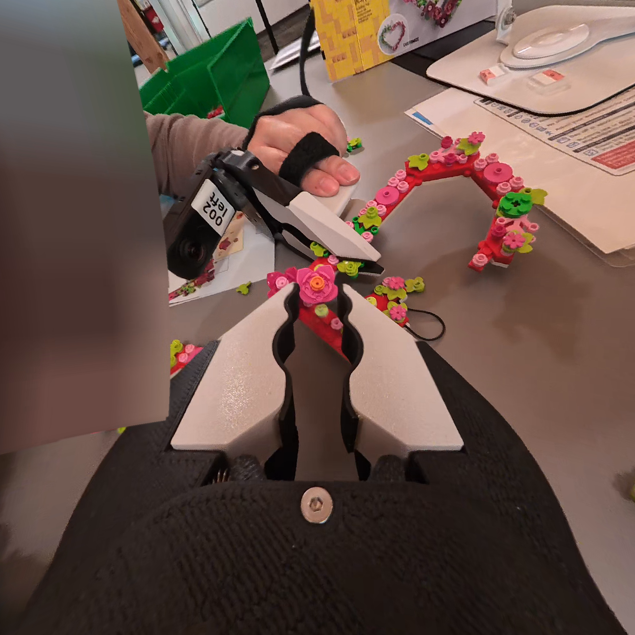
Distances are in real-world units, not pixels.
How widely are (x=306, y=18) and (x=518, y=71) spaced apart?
5.336m

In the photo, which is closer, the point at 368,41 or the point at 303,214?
the point at 303,214

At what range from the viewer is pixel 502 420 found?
0.229 ft

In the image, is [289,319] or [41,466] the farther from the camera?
[41,466]

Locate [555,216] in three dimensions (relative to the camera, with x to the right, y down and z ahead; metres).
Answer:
(0.159, -0.067, 0.182)

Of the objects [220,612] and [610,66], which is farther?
[610,66]

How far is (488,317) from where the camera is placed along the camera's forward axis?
0.165m

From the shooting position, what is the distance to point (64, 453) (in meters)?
0.226

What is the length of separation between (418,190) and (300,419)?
0.215m

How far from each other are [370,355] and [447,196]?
0.202 meters

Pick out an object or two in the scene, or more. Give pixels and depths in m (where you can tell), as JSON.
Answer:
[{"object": "strip", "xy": [321, 324], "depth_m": 0.159}, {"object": "short flowered segment", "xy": [390, 297], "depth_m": 0.180}, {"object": "green bin", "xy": [210, 72]}, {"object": "table", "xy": [527, 339], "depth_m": 0.151}, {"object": "pink flower", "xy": [321, 279], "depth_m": 0.141}]

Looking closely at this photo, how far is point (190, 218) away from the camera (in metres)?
0.225

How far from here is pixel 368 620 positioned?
0.129 ft

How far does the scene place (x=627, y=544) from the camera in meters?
0.104

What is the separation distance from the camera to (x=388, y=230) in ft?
0.763

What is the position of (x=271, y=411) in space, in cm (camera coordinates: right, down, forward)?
(-1.1, 2.4, 7.2)

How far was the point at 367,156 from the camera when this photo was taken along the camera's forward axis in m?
0.304

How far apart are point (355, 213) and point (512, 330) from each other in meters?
0.132
